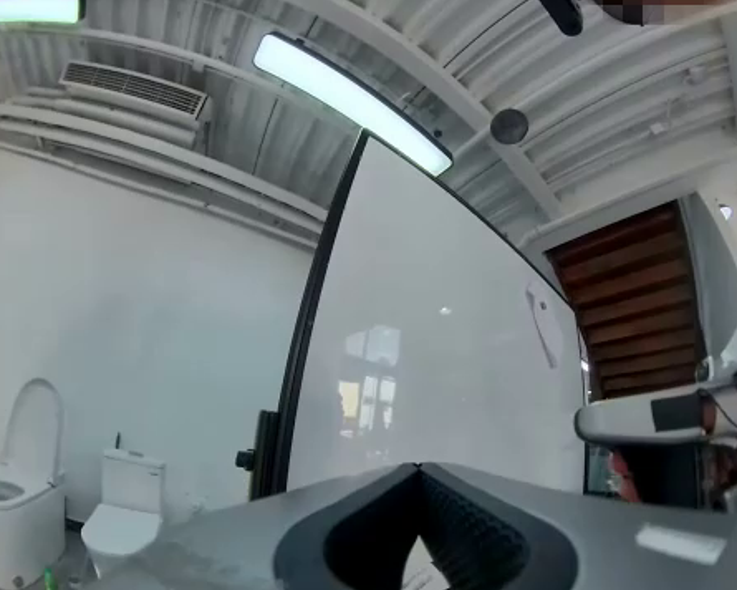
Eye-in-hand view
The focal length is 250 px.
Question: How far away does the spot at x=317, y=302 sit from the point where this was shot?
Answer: About 32cm.

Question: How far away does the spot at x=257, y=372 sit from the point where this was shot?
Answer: About 177cm.

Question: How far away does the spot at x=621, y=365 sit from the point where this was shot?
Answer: About 190cm.

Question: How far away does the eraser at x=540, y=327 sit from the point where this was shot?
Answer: About 68cm.

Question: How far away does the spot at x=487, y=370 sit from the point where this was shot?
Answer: About 47cm.

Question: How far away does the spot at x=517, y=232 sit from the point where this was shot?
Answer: About 196cm.

